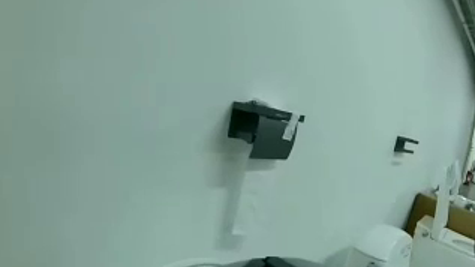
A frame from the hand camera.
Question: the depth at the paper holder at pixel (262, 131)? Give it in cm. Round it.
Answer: 56 cm.

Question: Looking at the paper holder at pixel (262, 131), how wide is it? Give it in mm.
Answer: 183 mm.

